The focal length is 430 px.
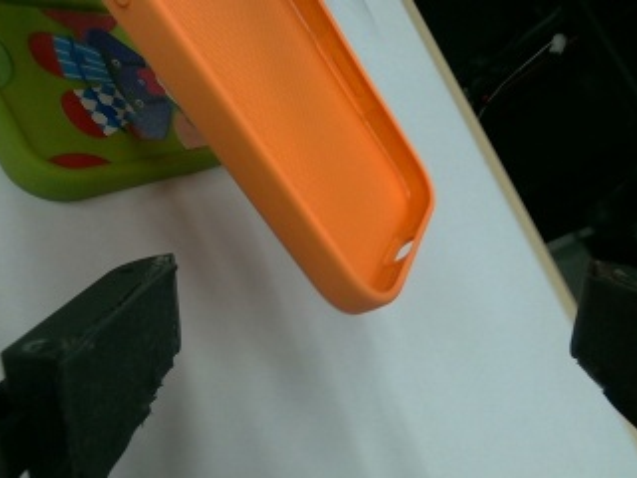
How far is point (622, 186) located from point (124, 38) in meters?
1.176

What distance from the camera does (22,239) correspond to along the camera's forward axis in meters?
0.131

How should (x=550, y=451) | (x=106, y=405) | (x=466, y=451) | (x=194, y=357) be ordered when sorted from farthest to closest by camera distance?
(x=550, y=451) > (x=466, y=451) > (x=194, y=357) > (x=106, y=405)

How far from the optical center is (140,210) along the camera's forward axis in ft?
0.519

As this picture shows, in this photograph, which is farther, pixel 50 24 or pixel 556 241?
pixel 556 241

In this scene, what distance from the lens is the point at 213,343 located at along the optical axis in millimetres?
154

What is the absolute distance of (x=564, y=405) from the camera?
28.9 centimetres

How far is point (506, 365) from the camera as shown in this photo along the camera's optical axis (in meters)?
0.265

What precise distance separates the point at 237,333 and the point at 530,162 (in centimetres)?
156.8

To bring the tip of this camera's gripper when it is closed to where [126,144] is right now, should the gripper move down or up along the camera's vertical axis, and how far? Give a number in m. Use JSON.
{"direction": "up", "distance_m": 0.039}

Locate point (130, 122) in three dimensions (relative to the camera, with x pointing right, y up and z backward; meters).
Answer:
(-0.067, 0.042, -0.157)

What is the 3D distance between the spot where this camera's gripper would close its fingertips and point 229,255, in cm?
7.8

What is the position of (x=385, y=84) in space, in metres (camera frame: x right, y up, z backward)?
(0.051, 0.118, -0.329)

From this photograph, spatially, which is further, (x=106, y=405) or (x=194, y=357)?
(x=194, y=357)

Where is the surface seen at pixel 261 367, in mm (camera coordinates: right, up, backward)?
(-21, -48, -161)

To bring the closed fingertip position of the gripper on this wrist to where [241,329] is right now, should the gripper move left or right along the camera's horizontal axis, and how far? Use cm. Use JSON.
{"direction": "left", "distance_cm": 4.1}

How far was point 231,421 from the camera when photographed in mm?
146

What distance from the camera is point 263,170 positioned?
97 millimetres

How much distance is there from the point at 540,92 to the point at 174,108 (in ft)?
5.189

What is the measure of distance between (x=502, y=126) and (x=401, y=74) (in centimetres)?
138.9

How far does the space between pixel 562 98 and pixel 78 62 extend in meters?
1.576

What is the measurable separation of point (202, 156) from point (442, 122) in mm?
258

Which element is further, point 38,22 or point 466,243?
point 466,243

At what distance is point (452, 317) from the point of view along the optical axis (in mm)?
251

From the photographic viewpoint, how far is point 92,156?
0.142 m

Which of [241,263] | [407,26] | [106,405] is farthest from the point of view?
[407,26]

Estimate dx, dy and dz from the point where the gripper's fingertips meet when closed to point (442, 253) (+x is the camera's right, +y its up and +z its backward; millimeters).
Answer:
(68, -3, -163)
